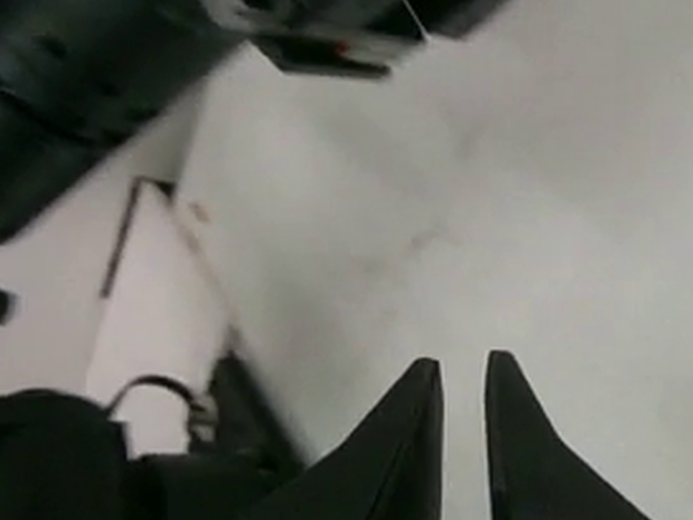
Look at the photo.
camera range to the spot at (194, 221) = 623 mm
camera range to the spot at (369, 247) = 438 mm
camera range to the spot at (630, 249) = 299 mm
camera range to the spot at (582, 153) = 324 mm
